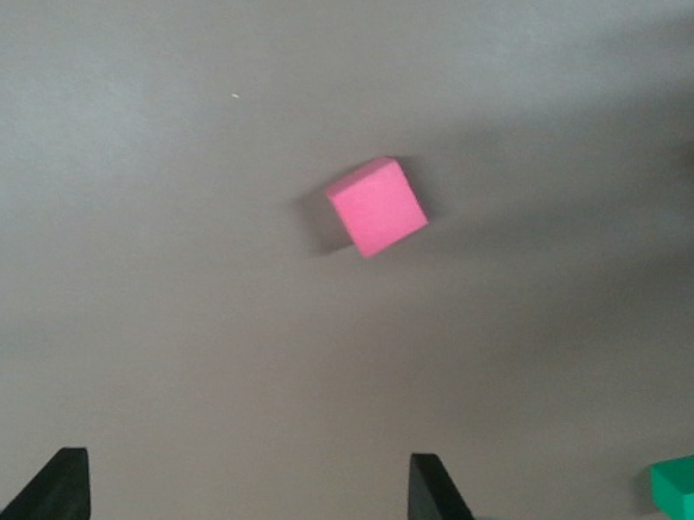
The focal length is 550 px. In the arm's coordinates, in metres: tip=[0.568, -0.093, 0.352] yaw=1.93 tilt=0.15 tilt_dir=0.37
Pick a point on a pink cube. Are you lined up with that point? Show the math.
Pink cube: pixel (374, 201)
Where the gripper would land: (272, 254)
Gap right in the picture ≈ 0.086 m
Gap up in the picture ≈ 0.054 m
Picture right, in the arm's axes = (cos(yaw), sin(yaw)) = (cos(1.93), sin(1.93)) = (-0.352, 0.936)
Picture up, in the arm's axes = (-sin(yaw), cos(yaw)) = (-0.936, -0.352)
Move = gap right × picture right + gap up × picture up = 0.086 × (-0.352, 0.936) + 0.054 × (-0.936, -0.352) = (-0.081, 0.061) m
New position = tip + move = (0.568, -0.093) + (-0.081, 0.061) = (0.487, -0.032) m
Distance to move = √((-0.081)² + 0.061²) = 0.101 m
Lined up (within 0.02 m)? 0.101 ≥ 0.02, so no
